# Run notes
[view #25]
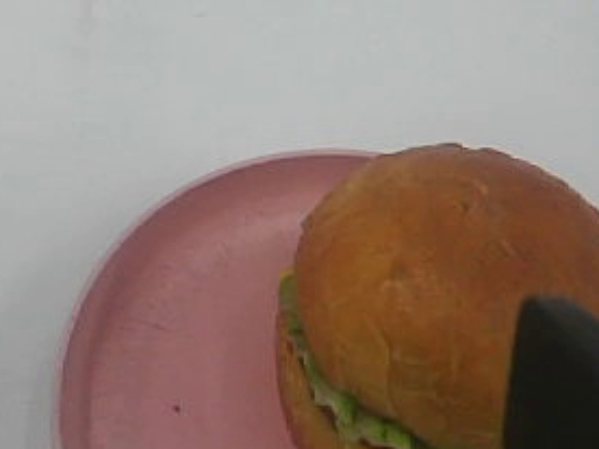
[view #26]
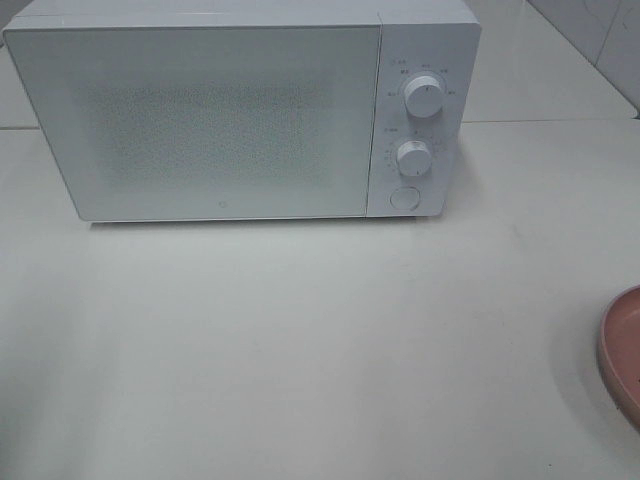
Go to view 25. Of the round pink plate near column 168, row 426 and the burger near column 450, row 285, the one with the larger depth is the round pink plate.
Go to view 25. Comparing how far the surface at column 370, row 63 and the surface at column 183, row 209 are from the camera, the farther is the surface at column 370, row 63.
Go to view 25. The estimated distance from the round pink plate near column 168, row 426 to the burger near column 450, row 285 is 121 mm.
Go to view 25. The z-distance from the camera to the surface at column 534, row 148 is 477 mm.
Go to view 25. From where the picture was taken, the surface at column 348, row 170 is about 429 mm away.
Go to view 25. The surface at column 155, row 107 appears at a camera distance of 470 mm.
